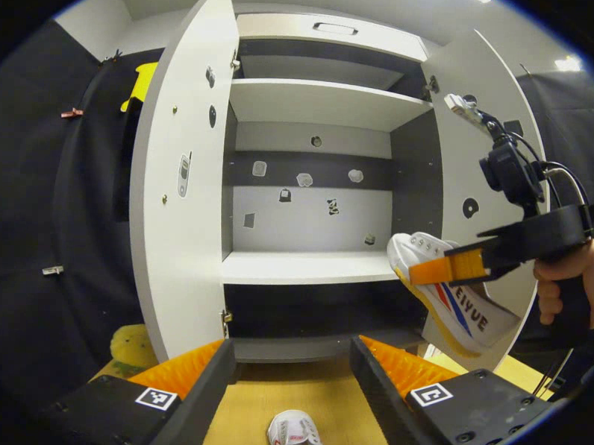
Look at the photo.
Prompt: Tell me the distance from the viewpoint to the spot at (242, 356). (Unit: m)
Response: 0.403m.

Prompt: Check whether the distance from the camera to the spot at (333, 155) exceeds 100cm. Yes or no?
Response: No.

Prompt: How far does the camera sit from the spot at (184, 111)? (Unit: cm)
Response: 20.5cm.

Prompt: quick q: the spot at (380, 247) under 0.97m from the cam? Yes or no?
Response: Yes.

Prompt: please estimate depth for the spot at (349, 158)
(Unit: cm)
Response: 71.0cm.

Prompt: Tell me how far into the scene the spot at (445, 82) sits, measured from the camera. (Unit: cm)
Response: 36.9cm.

